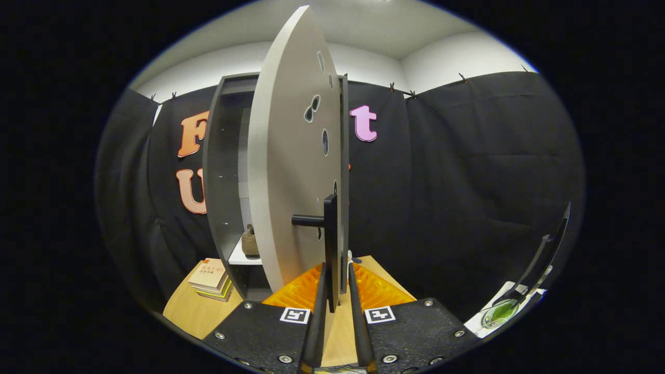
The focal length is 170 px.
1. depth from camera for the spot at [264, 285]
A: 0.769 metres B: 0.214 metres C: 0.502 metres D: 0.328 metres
C: 0.502 metres
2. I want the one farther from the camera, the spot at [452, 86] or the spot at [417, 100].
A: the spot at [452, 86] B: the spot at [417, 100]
B: the spot at [417, 100]
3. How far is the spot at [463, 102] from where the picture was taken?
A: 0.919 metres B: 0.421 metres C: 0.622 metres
C: 0.622 metres
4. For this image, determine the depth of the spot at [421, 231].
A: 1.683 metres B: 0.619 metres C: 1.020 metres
C: 1.020 metres
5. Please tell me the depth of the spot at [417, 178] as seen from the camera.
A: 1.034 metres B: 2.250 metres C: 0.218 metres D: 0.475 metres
A: 1.034 metres
